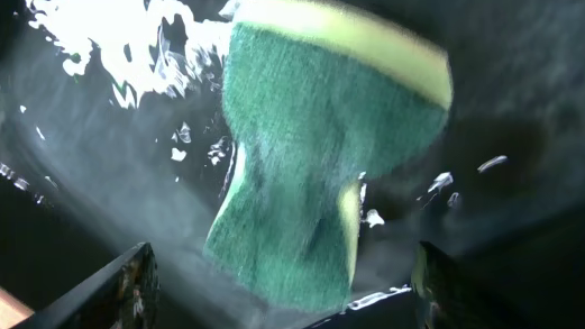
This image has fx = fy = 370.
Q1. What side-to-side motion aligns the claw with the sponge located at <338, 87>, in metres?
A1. 0.013 metres to the right.

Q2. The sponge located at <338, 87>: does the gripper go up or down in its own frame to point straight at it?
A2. Up.

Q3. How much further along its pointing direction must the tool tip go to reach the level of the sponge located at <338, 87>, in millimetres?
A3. 7 millimetres.

